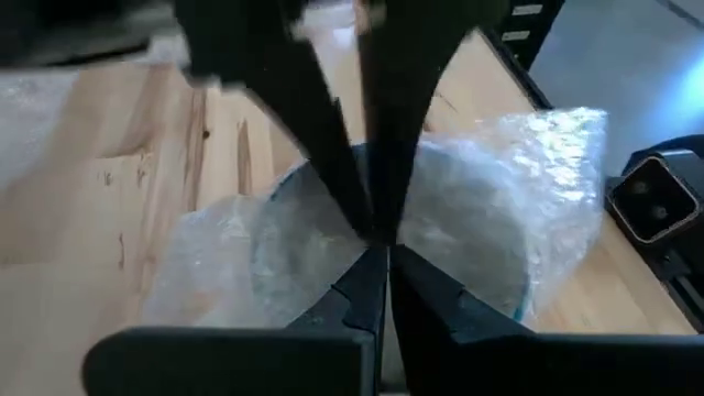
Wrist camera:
Say which is more distant from the camera: the surface at (429, 213) or the surface at (113, 121).
(A) the surface at (429, 213)
(B) the surface at (113, 121)
=> B
camera to the surface at (400, 73) distance pls
(A) 5.4 cm
(B) 9.3 cm
(C) 15.9 cm
(D) 27.3 cm
=> B
Check which of the surface at (279, 86) and the surface at (675, 314) is farther from the camera.
(A) the surface at (675, 314)
(B) the surface at (279, 86)
=> A
camera to the surface at (125, 25) distance pls
(A) 9.6 cm
(B) 19.4 cm
(C) 4.7 cm
(D) 2.3 cm
=> A
Calculate the distance from the surface at (153, 155) to the surface at (675, 314).
(A) 121.1 cm
(B) 35.5 cm
(C) 223.5 cm
(D) 65.6 cm
=> B
I need to know if the surface at (153, 155) is closer than 50 cm to the camera.
(A) Yes
(B) No
=> A
